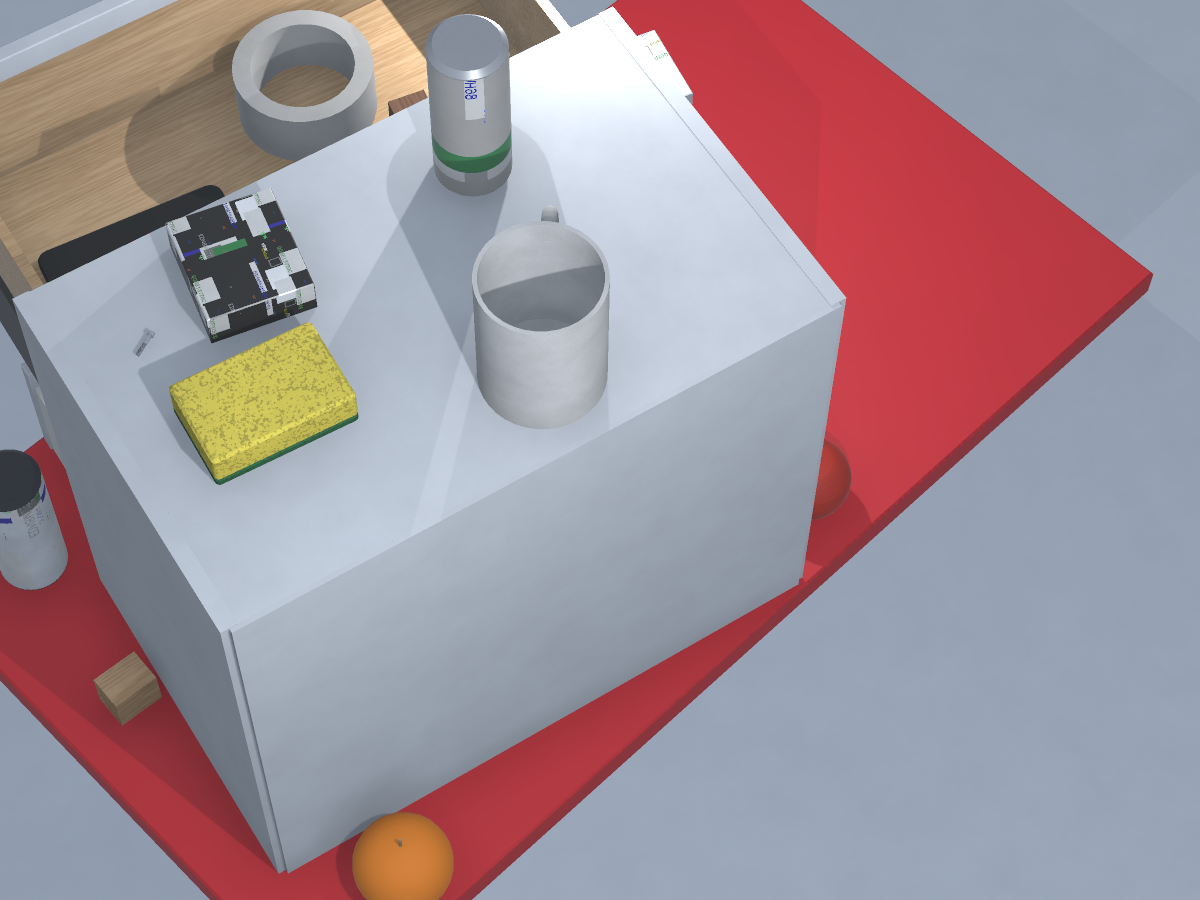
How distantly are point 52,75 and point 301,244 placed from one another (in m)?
0.260

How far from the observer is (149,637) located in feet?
6.720

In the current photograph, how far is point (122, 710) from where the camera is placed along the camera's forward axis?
207.9cm

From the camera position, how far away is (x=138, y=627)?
208.1cm

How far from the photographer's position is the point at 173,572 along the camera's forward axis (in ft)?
5.754

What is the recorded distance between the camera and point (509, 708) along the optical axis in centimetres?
203.1

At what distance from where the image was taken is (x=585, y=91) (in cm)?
190.8

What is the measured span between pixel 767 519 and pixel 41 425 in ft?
1.923

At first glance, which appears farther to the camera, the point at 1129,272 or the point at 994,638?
the point at 994,638

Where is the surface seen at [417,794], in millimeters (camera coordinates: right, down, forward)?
(-136, 256, 2059)

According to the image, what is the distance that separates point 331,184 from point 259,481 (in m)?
0.233

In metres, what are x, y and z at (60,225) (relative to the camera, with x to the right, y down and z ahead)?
(-0.389, -0.162, 1.998)

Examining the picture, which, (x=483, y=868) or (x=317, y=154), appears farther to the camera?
(x=483, y=868)

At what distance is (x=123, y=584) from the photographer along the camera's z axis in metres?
2.034

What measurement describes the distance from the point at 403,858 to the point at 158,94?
1.930 feet

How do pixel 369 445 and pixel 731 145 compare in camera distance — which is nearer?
pixel 369 445

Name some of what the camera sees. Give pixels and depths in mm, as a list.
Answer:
- can (470, 104): 1770 mm
- box (241, 265): 1798 mm

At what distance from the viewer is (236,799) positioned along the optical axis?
204.9cm
